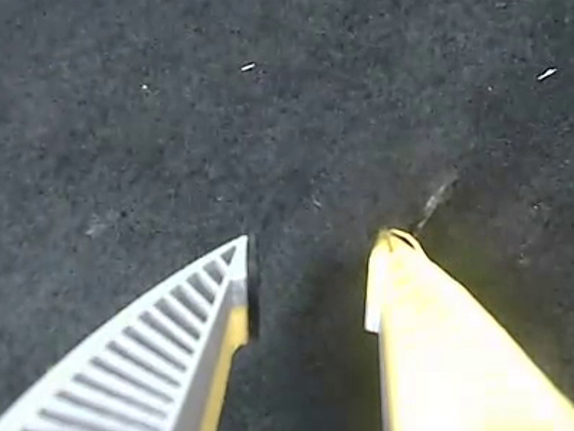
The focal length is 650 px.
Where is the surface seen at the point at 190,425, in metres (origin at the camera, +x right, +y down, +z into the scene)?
(-0.013, 0.029, 0.095)

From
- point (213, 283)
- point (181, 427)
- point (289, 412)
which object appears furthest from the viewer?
point (289, 412)

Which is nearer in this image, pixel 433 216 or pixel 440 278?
pixel 440 278

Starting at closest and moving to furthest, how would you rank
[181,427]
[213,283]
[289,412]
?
[181,427] → [213,283] → [289,412]

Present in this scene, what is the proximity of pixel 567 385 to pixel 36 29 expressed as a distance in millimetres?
143

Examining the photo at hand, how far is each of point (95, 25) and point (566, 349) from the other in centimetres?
12.8

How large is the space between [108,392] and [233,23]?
91 mm

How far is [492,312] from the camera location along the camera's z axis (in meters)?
0.144

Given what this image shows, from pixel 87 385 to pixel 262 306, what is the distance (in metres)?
0.057

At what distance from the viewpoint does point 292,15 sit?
0.150 metres

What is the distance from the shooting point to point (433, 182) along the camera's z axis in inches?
5.75

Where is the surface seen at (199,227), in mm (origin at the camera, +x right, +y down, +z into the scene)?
(-20, 3, 147)

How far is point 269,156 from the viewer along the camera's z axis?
5.81 inches

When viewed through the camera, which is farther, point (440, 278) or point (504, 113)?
point (504, 113)

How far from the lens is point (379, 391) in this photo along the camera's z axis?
14.3 centimetres

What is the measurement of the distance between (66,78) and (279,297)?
7.1cm

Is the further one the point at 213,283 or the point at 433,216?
the point at 433,216

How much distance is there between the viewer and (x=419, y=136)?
0.482 ft

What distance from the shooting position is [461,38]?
0.149 metres

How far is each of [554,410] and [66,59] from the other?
4.85 inches

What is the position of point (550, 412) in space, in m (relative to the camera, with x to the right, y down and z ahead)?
(0.034, 0.025, 0.087)

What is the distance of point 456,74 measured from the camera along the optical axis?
0.485ft

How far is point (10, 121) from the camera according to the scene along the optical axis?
0.493 ft
